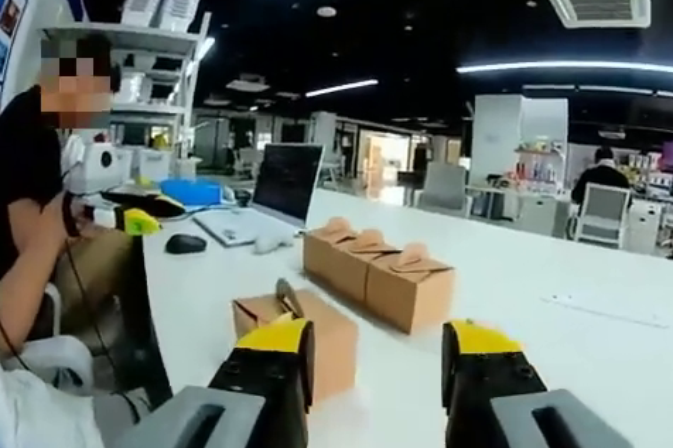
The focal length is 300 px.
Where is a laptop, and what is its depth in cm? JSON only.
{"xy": [290, 167], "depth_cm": 91.5}
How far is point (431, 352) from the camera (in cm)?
33.4
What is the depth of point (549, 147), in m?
3.564
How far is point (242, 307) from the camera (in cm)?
25.0
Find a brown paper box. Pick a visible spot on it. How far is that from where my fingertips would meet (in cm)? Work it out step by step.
Where the fingertips would meet: at (403, 301), depth ~ 12.8 cm
Brown paper box: at (321, 242), depth ~ 52.5 cm
Forward = object depth - fingertip depth = 52.5 - 12.8 = 39.7 cm
Right of the fingertips ~ -11.5 cm
Down from the fingertips ~ 5.6 cm
Total distance = sqrt(forward**2 + right**2 + down**2) = sqrt(39.7**2 + (-11.5)**2 + 5.6**2) = 41.7 cm
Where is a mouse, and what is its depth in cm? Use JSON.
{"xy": [180, 245], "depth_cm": 53.5}
